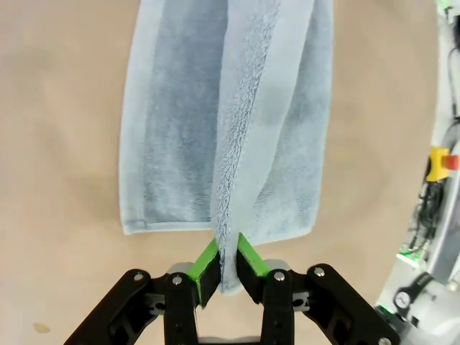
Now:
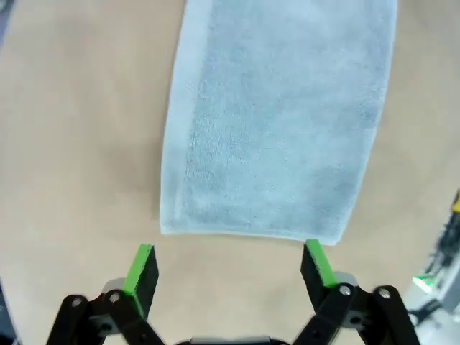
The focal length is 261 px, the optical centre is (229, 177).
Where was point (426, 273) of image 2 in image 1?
[410, 248]
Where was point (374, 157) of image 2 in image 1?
[330, 145]
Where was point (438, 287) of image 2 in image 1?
[426, 260]
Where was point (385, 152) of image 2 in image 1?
[341, 138]
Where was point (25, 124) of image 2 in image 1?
out of view
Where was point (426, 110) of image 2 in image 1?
[378, 88]
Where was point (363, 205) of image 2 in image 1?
[328, 194]
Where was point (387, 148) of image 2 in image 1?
[343, 133]
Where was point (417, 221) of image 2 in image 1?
[388, 200]
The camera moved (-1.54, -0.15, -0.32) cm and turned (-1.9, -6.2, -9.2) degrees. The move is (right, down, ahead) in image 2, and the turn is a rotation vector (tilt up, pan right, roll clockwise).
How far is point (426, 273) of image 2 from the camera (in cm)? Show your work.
Match in image 1: (410, 248)
Lens distortion: too large to triangulate
Depth by eye: about 50.0 cm
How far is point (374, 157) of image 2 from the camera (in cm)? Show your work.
Match in image 1: (330, 145)
Lens distortion: too large to triangulate
Depth by eye: about 24.0 cm
